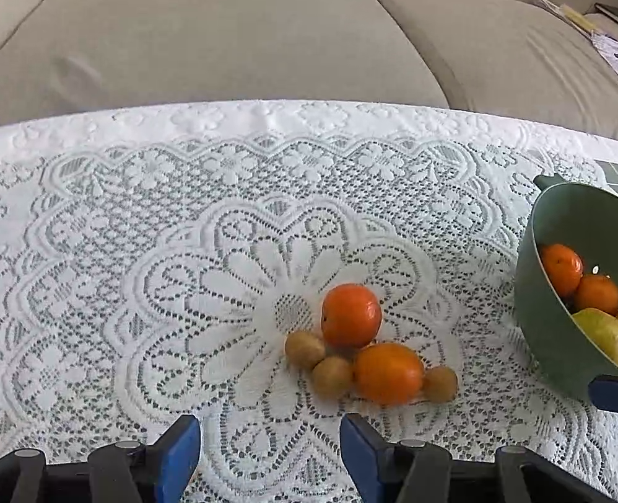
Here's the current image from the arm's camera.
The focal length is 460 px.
Which is farther from the spot the photo was taken from, pixel <459, 159> or pixel <432, 26>?
pixel <432, 26>
Please report the distance between the lens and pixel <73, 484>. A rough figure will do.
0.08 meters
Which is more close to camera, pixel <498, 102> or pixel <11, 289>?
pixel <11, 289>
From the camera, how far is pixel <602, 335>? A rough figure will do.
0.28 meters
Give me the depth of pixel <284, 273>. A rough figure will do.
0.35 meters
